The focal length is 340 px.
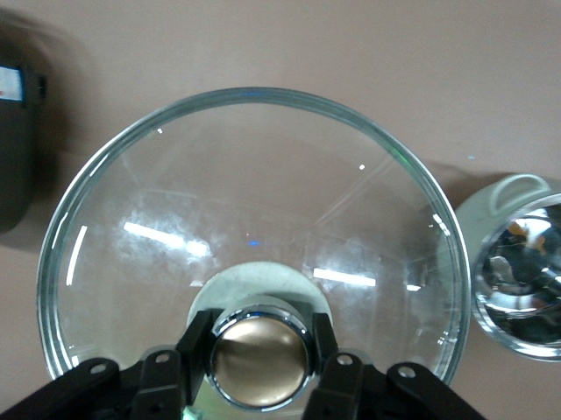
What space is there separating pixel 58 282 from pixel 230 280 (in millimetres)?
109

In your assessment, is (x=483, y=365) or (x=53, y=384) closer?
(x=53, y=384)

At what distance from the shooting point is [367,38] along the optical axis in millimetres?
514

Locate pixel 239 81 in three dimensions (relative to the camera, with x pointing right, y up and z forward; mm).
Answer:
(-70, 213, 546)

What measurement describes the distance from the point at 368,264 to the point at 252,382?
0.111 metres

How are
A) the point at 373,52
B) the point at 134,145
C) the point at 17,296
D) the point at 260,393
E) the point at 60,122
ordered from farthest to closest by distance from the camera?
the point at 17,296 → the point at 60,122 → the point at 373,52 → the point at 134,145 → the point at 260,393

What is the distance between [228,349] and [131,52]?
57.1 centimetres

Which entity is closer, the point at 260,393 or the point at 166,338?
the point at 260,393

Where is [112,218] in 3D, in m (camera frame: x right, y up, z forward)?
(-0.099, -0.003, 0.197)

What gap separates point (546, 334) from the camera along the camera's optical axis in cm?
48.4

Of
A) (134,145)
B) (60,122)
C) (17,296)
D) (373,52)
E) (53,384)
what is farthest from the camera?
(17,296)

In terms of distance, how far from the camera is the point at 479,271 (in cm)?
44.5

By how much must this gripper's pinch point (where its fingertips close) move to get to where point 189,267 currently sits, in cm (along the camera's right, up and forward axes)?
(-4.5, 3.1, 3.6)

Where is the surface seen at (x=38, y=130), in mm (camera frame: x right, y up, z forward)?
(-433, 147, 594)

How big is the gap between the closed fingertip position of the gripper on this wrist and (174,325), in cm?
6.3

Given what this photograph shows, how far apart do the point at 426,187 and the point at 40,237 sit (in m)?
0.709

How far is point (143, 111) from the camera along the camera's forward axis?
0.572m

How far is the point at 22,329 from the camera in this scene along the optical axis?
699mm

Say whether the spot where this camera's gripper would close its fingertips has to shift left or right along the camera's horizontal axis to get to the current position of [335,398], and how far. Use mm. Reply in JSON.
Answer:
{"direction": "right", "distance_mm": 24}

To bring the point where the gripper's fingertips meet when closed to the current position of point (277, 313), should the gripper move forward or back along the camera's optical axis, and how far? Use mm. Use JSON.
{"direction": "back", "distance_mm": 31}

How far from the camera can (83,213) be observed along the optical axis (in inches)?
7.51

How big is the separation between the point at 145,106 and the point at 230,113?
0.442 m

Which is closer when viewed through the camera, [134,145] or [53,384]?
[53,384]

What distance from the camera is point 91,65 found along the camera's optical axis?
0.561 meters

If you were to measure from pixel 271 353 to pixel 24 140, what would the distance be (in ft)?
1.950

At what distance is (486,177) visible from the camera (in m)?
0.544

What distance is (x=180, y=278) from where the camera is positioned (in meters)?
0.201
